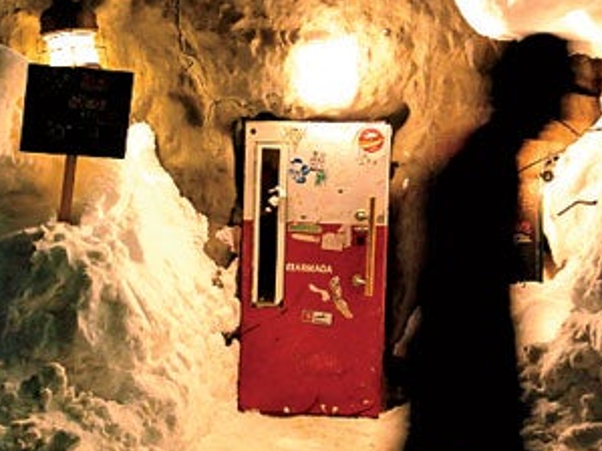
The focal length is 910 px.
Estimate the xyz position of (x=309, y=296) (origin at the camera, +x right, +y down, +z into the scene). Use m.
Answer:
(0.07, 0.60, 7.80)

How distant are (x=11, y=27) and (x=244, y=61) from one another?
74.6 inches

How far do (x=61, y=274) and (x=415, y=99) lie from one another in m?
3.39

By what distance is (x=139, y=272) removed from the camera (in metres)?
6.85

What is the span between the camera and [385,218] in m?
7.64

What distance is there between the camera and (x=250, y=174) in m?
7.76

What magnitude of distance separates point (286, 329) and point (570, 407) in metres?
2.73

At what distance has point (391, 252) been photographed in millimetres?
7915

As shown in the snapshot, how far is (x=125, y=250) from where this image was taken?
675 centimetres

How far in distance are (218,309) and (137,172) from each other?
1411 millimetres

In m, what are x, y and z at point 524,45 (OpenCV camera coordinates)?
(1.88, -1.52, 7.56)

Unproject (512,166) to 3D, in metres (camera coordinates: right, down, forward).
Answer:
(1.80, -0.51, 7.72)

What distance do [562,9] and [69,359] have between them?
13.4ft

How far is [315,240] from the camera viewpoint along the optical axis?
7.73 meters

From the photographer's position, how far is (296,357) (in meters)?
7.85

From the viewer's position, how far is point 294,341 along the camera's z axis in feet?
25.7

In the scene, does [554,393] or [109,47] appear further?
[109,47]

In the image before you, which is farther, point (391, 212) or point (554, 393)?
point (391, 212)

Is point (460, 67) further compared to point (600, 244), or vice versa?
point (460, 67)

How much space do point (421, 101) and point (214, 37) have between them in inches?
73.1

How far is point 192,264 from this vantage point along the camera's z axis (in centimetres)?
778
